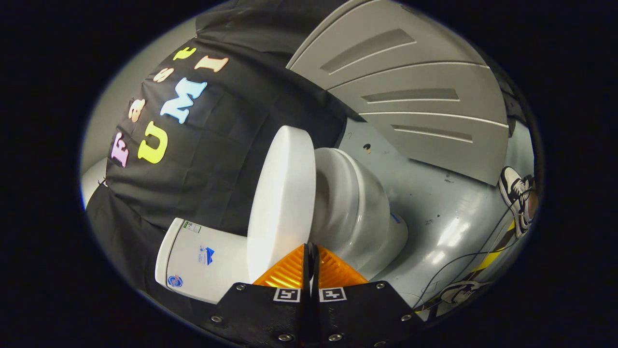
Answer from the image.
**In terms of depth, which comes first from the camera: the spot at pixel (187, 124) or the grey floor near (434, 203)?**
grey floor near (434, 203)

**What distance is the tank near (203, 258) from the camera at in centimetres? Digits only.**
28.9

**Which is closer to where the photo was taken from, the spot at pixel (331, 264) or the spot at pixel (269, 72)?**
spot at pixel (331, 264)

**Which one's nearer, the spot at pixel (266, 99) or the spot at pixel (399, 165)?**
spot at pixel (399, 165)

